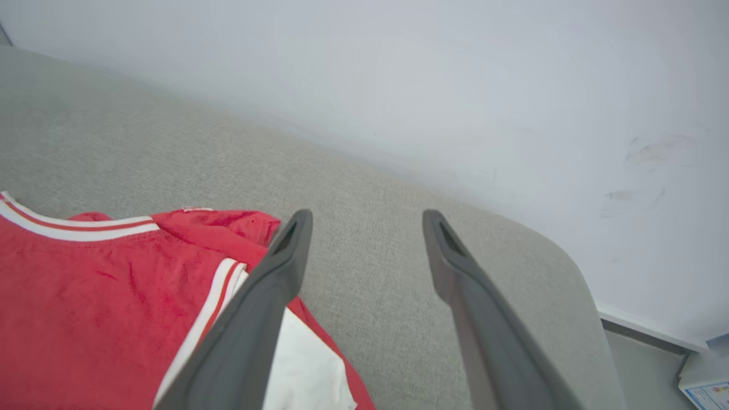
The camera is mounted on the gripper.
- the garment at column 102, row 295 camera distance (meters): 0.19
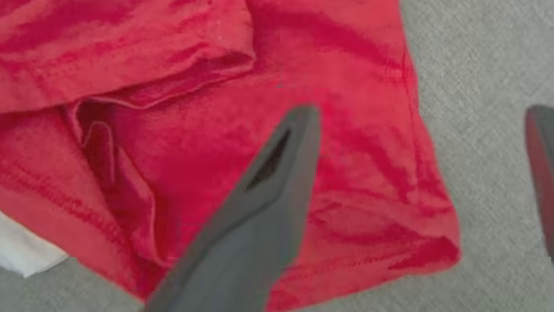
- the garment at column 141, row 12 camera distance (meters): 0.22
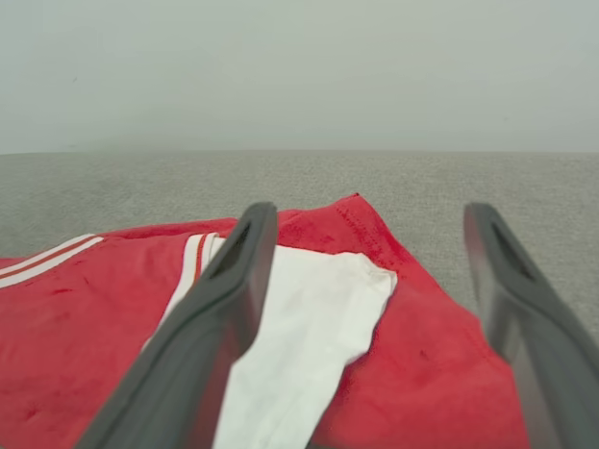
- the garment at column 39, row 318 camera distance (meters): 0.28
